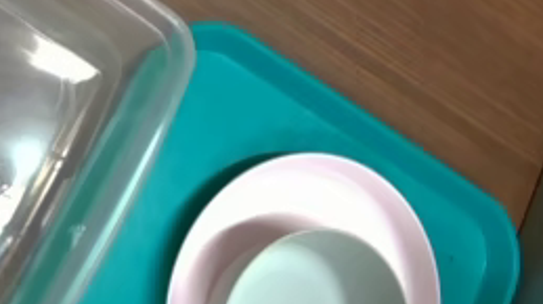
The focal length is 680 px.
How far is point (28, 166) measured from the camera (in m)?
0.352

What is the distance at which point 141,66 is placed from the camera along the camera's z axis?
0.349m

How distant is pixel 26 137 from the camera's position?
0.352 metres

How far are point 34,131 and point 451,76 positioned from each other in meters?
0.295

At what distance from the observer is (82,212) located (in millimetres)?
338

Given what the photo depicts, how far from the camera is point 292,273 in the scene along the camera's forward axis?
1.381 ft

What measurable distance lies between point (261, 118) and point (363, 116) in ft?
0.224

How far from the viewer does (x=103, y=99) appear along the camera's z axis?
37.0cm

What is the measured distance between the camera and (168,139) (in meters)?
0.394

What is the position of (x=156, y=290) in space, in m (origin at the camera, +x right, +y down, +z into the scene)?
(-0.067, 0.079, 0.388)

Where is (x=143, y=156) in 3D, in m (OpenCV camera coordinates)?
(-0.054, 0.002, 0.281)

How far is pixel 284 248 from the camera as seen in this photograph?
417mm

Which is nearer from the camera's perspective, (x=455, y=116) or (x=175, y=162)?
(x=175, y=162)

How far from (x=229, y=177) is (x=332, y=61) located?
0.105 m

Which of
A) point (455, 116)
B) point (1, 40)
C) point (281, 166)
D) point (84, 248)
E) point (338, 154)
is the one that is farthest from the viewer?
point (455, 116)

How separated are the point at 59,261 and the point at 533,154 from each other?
1.196 feet

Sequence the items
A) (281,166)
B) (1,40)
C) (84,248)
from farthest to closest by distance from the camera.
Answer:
1. (281,166)
2. (1,40)
3. (84,248)

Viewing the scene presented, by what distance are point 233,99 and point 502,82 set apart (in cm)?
21.8

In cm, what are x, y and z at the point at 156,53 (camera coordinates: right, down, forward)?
(-5.3, -4.5, 30.8)

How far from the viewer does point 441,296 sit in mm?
486

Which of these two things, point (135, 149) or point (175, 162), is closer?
point (135, 149)

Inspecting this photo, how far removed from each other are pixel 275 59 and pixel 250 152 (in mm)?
58
